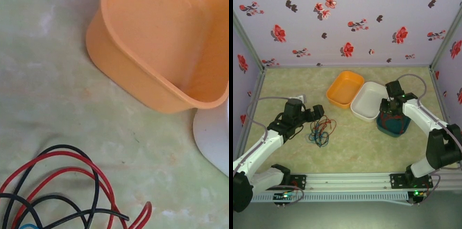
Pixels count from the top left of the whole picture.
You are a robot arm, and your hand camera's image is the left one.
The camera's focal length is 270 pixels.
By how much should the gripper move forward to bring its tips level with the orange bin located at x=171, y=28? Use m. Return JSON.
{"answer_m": 0.30}

